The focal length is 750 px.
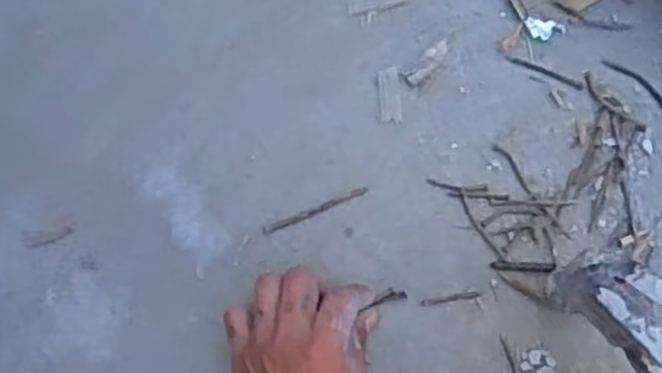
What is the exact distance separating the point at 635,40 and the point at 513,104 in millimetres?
82

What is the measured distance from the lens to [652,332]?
307mm

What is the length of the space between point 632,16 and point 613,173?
0.098 metres

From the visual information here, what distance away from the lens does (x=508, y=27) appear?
469mm

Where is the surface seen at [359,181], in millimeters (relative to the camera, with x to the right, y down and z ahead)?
(18, -3, 473)

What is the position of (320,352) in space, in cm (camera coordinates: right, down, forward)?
(-0.6, 8.8, 39.4)

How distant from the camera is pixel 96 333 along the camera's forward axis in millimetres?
488

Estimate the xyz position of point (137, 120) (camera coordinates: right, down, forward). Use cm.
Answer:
(-13.0, -4.5, 50.4)

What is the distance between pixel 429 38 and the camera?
0.477 meters

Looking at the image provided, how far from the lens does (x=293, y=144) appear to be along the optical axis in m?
0.485

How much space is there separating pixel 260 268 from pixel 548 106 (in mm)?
205

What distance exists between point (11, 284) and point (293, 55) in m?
0.241

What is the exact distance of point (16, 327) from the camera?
1.613 ft

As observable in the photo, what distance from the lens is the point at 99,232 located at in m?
0.495

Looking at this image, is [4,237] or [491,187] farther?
[4,237]

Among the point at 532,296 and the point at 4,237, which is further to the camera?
the point at 4,237

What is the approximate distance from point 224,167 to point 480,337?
0.194 meters

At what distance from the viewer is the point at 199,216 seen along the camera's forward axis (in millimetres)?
488

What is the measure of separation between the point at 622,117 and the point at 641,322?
178 millimetres

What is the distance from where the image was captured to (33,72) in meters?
0.522
